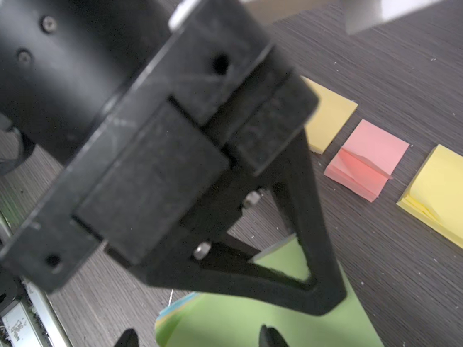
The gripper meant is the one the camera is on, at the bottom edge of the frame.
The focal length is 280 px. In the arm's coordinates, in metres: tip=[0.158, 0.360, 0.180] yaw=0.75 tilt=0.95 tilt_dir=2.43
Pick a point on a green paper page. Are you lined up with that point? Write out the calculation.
Green paper page: at (208, 328)
Spot straight below the gripper: (211, 340)
Gap right in the picture ≈ -0.001 m
Gap up in the picture ≈ 0.004 m
Picture right, in the arm's axes = (cos(yaw), sin(yaw)) = (cos(0.75), sin(0.75)) = (0.732, 0.682)
Picture up, in the arm's axes = (-sin(yaw), cos(yaw)) = (-0.682, 0.732)
Move = gap right * picture right + gap up * picture up = -0.001 * (0.732, 0.682) + 0.004 * (-0.682, 0.732) = (-0.003, 0.002) m
Goal = tip + move = (0.158, 0.360) + (-0.003, 0.002) = (0.155, 0.362) m
Distance to move = sqrt((-0.003)^2 + 0.002^2) = 0.004 m
Lined up (within 0.02 m)? 0.004 < 0.02, so yes
